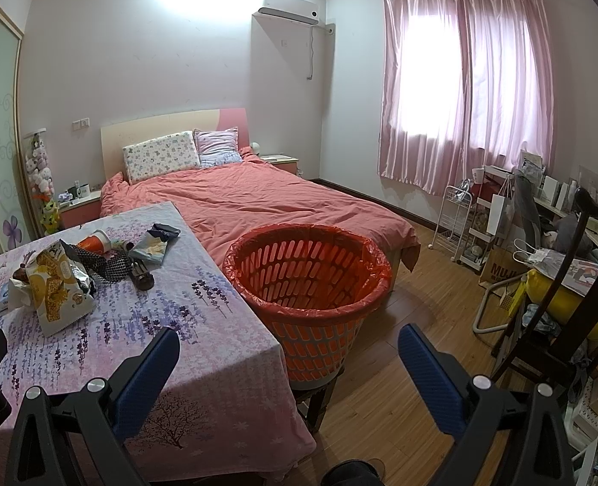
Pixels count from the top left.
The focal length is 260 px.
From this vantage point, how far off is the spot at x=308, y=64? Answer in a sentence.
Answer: Looking through the camera, the spot at x=308, y=64 is about 2.64 m away.
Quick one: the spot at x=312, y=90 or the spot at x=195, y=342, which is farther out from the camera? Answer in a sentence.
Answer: Looking at the spot at x=195, y=342 and the spot at x=312, y=90, the one further back is the spot at x=312, y=90.
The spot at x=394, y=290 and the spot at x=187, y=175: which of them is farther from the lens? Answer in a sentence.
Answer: Looking at the spot at x=394, y=290 and the spot at x=187, y=175, the one further back is the spot at x=187, y=175.
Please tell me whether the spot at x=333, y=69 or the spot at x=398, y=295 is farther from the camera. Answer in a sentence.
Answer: Comparing the spot at x=333, y=69 with the spot at x=398, y=295, the object at greater depth is the spot at x=333, y=69.
